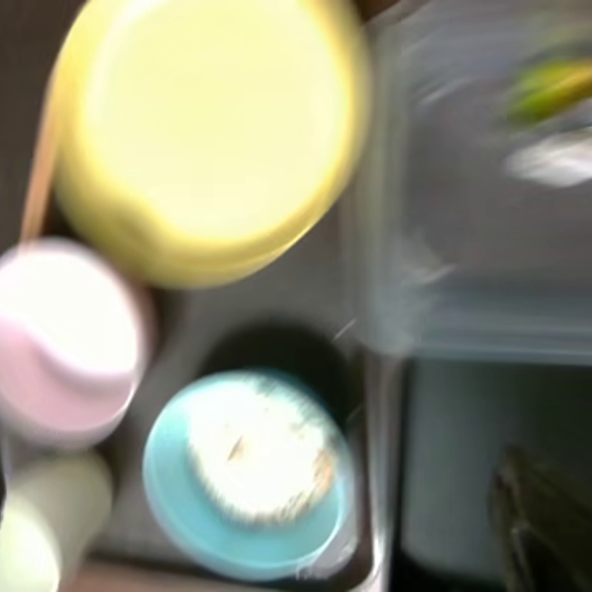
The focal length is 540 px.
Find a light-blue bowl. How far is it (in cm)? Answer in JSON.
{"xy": [255, 553], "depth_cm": 32.9}
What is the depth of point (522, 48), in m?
0.26
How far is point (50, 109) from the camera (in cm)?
33.5
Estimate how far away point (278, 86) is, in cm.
30.4
